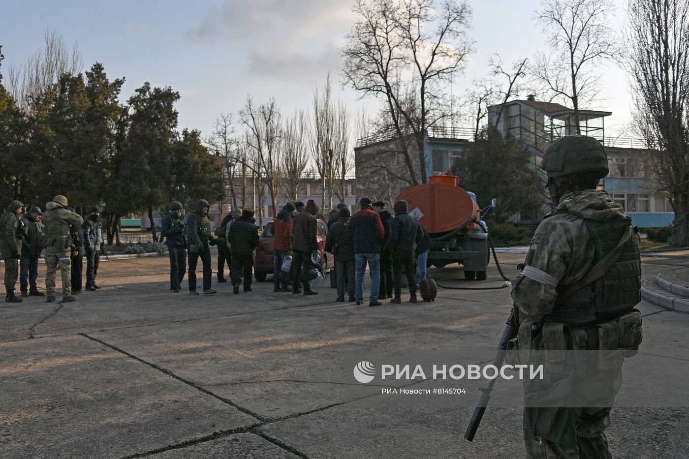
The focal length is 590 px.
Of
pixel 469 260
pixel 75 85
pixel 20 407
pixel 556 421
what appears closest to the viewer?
pixel 556 421

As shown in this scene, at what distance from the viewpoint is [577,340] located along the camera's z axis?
7.96 feet

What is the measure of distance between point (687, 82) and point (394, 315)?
69.7ft

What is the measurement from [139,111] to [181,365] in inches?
979

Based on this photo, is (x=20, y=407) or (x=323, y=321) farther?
(x=323, y=321)

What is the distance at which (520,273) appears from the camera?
2.58 metres

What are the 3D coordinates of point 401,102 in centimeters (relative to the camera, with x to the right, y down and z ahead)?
(313, -697, 3197)

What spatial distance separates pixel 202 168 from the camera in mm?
29688

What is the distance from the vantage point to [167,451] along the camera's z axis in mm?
3646

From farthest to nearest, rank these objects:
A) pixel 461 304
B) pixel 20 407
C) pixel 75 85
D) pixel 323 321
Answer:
1. pixel 75 85
2. pixel 461 304
3. pixel 323 321
4. pixel 20 407

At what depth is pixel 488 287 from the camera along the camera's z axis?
39.7 feet

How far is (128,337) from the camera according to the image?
23.5 ft

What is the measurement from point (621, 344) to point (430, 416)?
2.09 meters

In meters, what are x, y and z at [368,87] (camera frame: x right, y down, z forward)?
(1.33, -7.72, 31.86)

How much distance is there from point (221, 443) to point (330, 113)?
4332 cm

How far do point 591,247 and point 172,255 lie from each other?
10214 mm

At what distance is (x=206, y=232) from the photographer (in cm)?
1129

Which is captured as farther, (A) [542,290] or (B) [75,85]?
(B) [75,85]

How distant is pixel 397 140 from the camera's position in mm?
33000

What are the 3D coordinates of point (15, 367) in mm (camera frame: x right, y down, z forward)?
(-3183, 1340, 5668)

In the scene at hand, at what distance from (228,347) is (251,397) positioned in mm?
1981

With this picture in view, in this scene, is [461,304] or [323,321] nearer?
[323,321]

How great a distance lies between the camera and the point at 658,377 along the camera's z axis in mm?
5273
